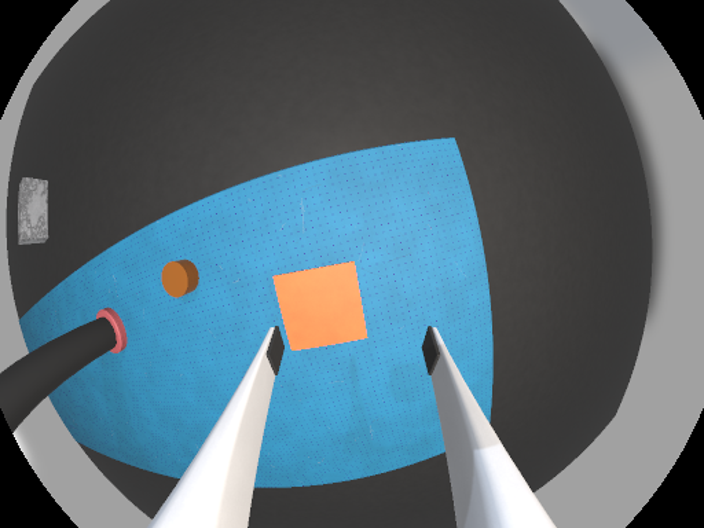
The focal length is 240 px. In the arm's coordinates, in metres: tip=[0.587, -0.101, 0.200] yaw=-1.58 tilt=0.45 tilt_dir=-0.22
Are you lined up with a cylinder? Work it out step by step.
Cylinder: pixel (179, 278)
Where the gripper would land: (338, 277)
Gap right in the image: about -0.220 m
Gap up in the image: about 0.003 m
Image right, in the arm's axes = (cos(yaw), sin(yaw)) = (cos(-1.58), sin(-1.58)) = (-0.009, -1.000)
Image up, in the arm's axes = (-sin(yaw), cos(yaw)) = (1.000, -0.009)
Move = gap right * image right + gap up * image up = -0.220 * (-0.009, -1.000) + 0.003 * (1.000, -0.009) = (0.005, 0.220) m
Target = tip + move = (0.587, -0.101) + (0.005, 0.220) = (0.592, 0.119) m
Length of the move = sqrt(0.005^2 + 0.220^2) = 0.220 m
Lined up (within 0.02 m)? 0.220 >= 0.02, so no
